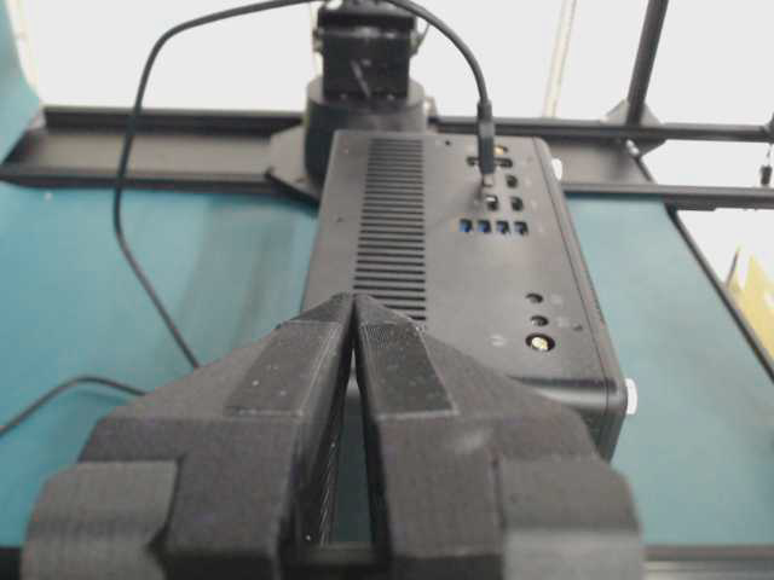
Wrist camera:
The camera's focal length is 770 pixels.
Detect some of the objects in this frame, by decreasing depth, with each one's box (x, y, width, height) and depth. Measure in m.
1. black cable: [0, 376, 146, 61]; 0.552 m
2. black cable: [112, 0, 383, 369]; 0.379 m

